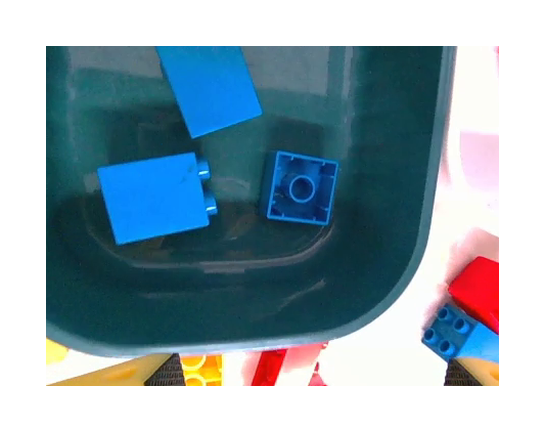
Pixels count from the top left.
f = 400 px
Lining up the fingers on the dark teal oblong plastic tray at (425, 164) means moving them 4.6 cm to the right and 2.2 cm up.
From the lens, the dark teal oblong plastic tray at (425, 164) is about 16.8 cm away.
